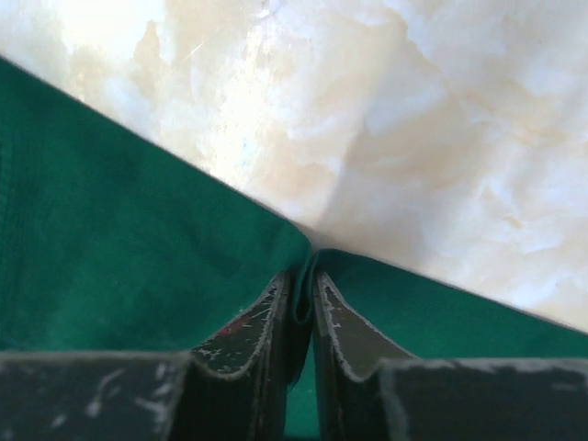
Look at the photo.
Q1. How far off is the spot at pixel (265,332) from whoever took this picture?
A. 14.0 cm B. 8.7 cm
A1. B

Q2. What's the 3D distance the spot at pixel (541,272) to the spot at pixel (265,332)?
A. 5.0 cm B. 2.4 cm C. 10.3 cm D. 21.6 cm
A2. C

Q3. How far back from the lens is the spot at pixel (246,360)?
A. 11.7 cm B. 19.7 cm C. 7.0 cm
A3. C

Q4. what is distance of the spot at pixel (541,272) to the camera
A. 6.5 cm B. 27.2 cm C. 13.3 cm
A4. C

Q5. What is the direct line distance between the spot at pixel (323,178) and the spot at pixel (246,360)?
A. 7.7 cm B. 11.6 cm C. 17.6 cm D. 26.7 cm
A5. A

Q6. From where this photo was taken, how far away is the spot at pixel (38,264)?
A. 11.2 cm B. 16.9 cm
A6. B

Q7. Need to know the nearer one: the spot at pixel (125,239) or the spot at pixel (323,178).
A. the spot at pixel (125,239) B. the spot at pixel (323,178)
A7. B

